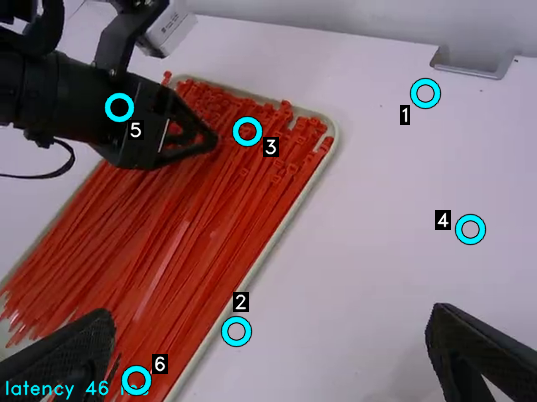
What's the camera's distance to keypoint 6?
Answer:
0.268m
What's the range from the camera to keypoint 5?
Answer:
0.247m
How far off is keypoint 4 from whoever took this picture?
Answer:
0.241m
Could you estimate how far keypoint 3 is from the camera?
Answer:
0.340m
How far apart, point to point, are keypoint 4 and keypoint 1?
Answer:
0.140m
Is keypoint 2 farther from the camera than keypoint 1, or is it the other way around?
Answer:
keypoint 1
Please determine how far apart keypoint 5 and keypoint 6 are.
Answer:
0.219m
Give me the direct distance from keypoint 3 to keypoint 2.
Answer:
0.193m
